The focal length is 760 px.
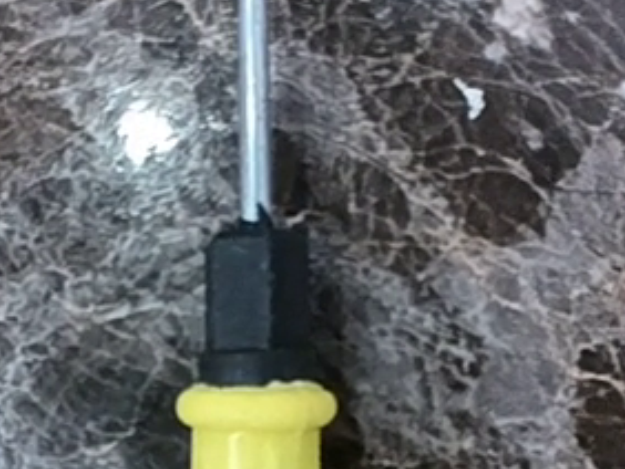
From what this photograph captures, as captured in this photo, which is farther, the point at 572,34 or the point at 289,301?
the point at 572,34

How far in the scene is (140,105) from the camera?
10.8 centimetres

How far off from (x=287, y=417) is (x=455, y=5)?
0.065 metres

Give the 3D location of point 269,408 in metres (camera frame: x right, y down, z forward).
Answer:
(-0.005, 0.019, 0.081)

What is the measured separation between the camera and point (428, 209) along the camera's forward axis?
0.102 meters

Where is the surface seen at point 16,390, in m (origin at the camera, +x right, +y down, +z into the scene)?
(-0.042, 0.022, 0.101)

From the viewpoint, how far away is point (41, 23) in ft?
0.368

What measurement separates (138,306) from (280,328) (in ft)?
0.089

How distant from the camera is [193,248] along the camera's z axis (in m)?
0.103

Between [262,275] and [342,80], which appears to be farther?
[342,80]

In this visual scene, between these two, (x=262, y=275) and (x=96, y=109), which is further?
(x=96, y=109)

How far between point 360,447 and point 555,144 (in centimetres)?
5.0

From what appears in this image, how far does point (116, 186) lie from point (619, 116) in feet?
0.238

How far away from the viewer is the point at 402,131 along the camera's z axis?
104 millimetres

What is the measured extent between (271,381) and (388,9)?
0.190 ft

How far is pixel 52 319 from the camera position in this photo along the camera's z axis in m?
0.102

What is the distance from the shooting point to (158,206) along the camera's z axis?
0.343 feet

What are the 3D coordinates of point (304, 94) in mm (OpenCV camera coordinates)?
(-1, -20, 107)

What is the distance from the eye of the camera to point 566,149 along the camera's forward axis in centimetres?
10.3

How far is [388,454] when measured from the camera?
0.096 metres
